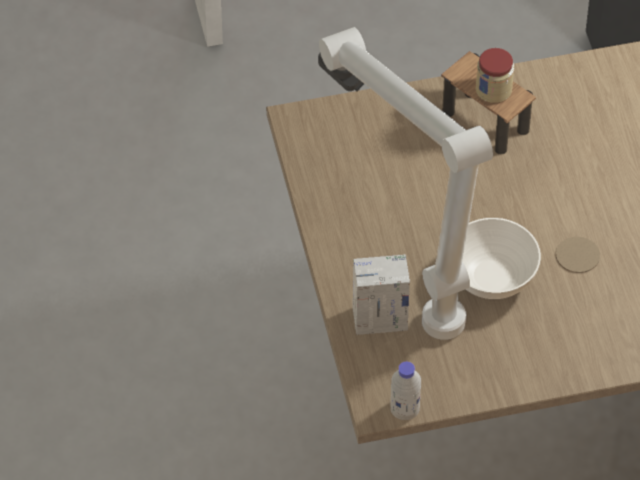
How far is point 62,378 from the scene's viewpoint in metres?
6.214

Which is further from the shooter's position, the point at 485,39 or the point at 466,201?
the point at 485,39

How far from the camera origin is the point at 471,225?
5507 millimetres

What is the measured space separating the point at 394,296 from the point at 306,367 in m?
0.926

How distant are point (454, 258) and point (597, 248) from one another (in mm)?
448

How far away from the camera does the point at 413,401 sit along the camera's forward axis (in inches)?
207.31

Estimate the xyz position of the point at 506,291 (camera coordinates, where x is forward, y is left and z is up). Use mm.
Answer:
(5404, -362, -100)

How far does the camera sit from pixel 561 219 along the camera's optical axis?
5599mm

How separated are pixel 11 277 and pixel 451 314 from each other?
4.543ft

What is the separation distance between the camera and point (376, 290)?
17.445ft

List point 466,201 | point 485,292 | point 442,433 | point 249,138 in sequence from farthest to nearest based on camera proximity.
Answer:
1. point 249,138
2. point 442,433
3. point 485,292
4. point 466,201

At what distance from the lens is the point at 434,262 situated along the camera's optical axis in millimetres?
5535

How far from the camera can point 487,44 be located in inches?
267.89

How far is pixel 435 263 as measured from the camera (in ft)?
18.154

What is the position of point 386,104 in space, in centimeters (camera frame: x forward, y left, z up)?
(577.9, -13.8, 28.1)

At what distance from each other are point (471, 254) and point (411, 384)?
40.5 cm
